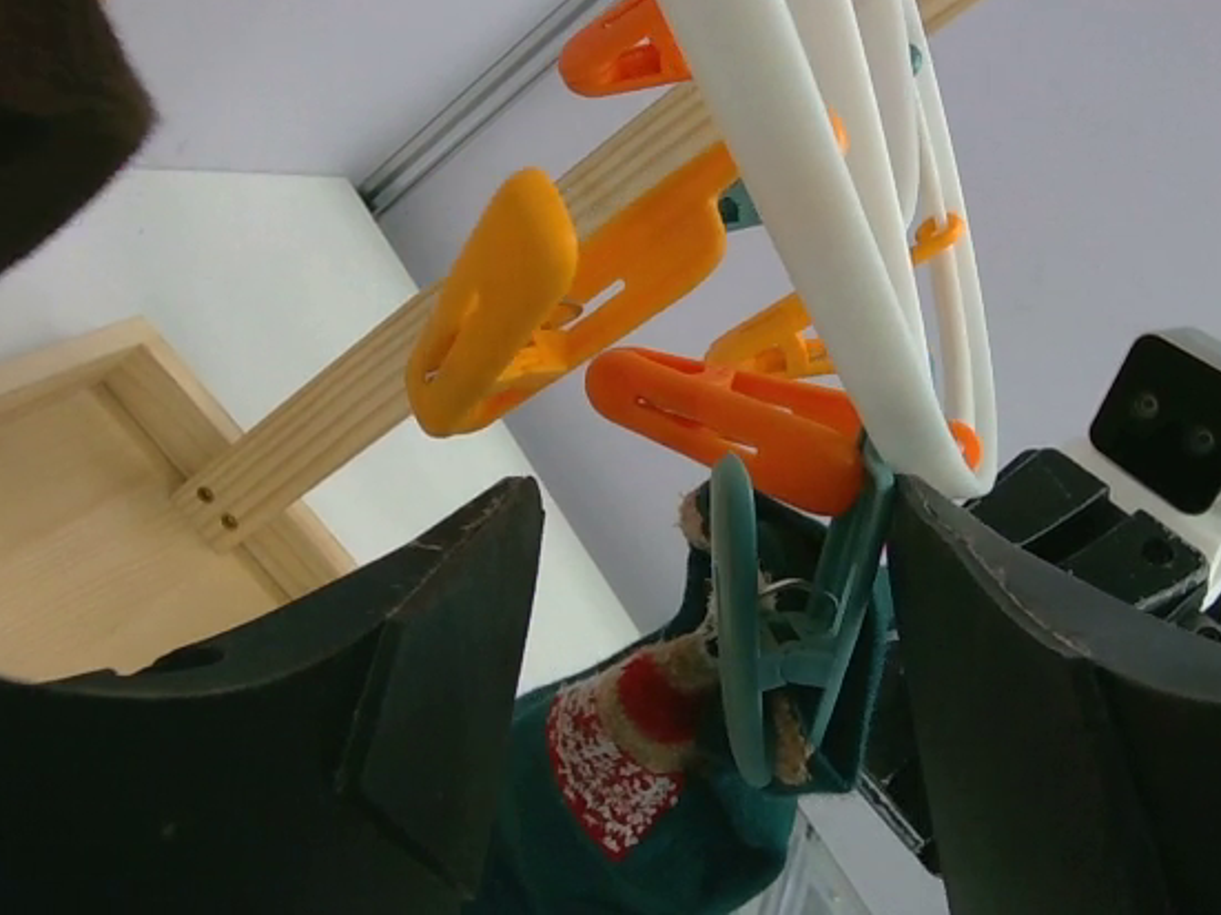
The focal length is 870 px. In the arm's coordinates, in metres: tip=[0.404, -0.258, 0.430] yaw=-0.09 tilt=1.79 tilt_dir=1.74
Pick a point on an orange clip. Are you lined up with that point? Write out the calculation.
Orange clip: pixel (792, 433)
Spot straight below the gripper: (708, 496)
Gap right in the image ≈ -0.001 m
Gap up in the image ≈ -0.001 m
Image right, in the arm's axes = (cos(yaw), sin(yaw)) = (cos(-0.09), sin(-0.09)) = (0.996, -0.090)
Image up, in the arm's axes = (-sin(yaw), cos(yaw)) = (0.090, 0.996)
Move = gap right * image right + gap up * image up = -0.001 * (0.996, -0.090) + (-0.001) * (0.090, 0.996) = (-0.001, -0.001) m
Goal = tip + move = (0.404, -0.258) + (-0.001, -0.001) = (0.403, -0.259) m
Length of the move = sqrt((-0.001)^2 + (-0.001)^2) = 0.001 m
Lined up (within 0.02 m)? 0.001 < 0.02, so yes
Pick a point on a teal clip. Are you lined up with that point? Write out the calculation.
Teal clip: pixel (772, 648)
Spot straight below the gripper: (708, 496)
Gap right in the image ≈ 0.023 m
Gap up in the image ≈ -0.015 m
Image right, in the arm's axes = (cos(yaw), sin(yaw)) = (cos(-0.09), sin(-0.09)) = (0.996, -0.090)
Image up, in the arm's axes = (-sin(yaw), cos(yaw)) = (0.090, 0.996)
Move = gap right * image right + gap up * image up = 0.023 * (0.996, -0.090) + (-0.015) * (0.090, 0.996) = (0.022, -0.017) m
Goal = tip + move = (0.404, -0.258) + (0.022, -0.017) = (0.426, -0.275) m
Length of the move = sqrt(0.022^2 + (-0.017)^2) = 0.028 m
Lined up (within 0.02 m)? 0.028 >= 0.02, so no
